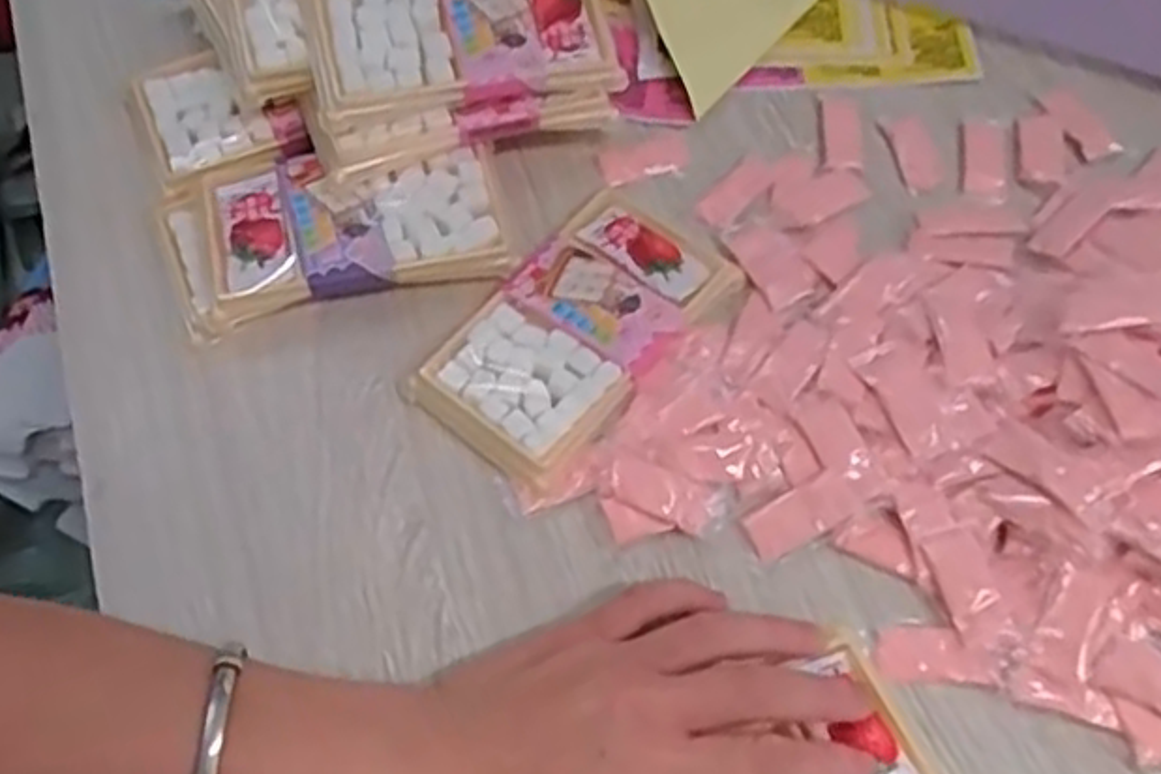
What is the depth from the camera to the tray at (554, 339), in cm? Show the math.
Edges: (668, 226), (465, 444)
Physical span parallel to the image plane ≈ 12.5 cm
Span in pixels = √((668 - 465)² + (444 - 226)²) = 298 px
Focal length ≈ 1140 px
Depth = focal length × physical span / span in pixels = 1140 × 12.5 / 298 = 47.8 cm
